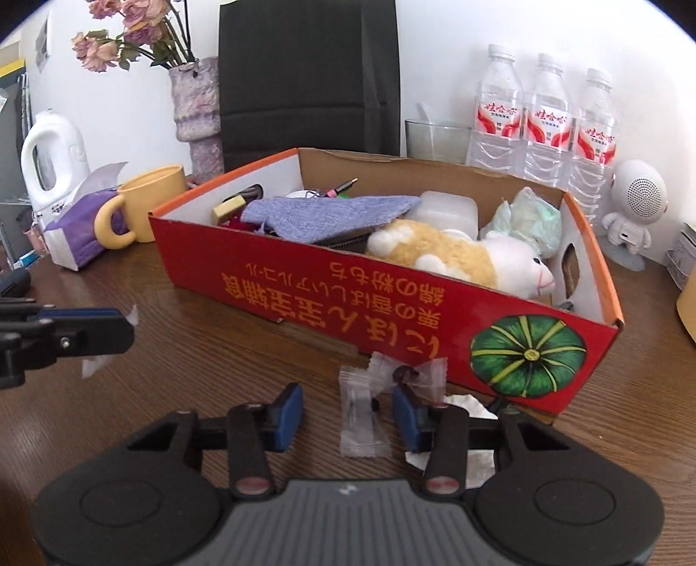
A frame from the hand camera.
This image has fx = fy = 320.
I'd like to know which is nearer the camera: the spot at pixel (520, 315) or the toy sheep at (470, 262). the spot at pixel (520, 315)
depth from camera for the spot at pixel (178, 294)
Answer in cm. Estimated at 26 cm.
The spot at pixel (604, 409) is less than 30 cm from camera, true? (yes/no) Yes
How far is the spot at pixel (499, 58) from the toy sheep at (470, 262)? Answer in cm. Looks like 31 cm.
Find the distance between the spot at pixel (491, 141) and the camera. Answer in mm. It's about 324 mm away.
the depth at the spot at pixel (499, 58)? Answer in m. I'd say 0.27 m.
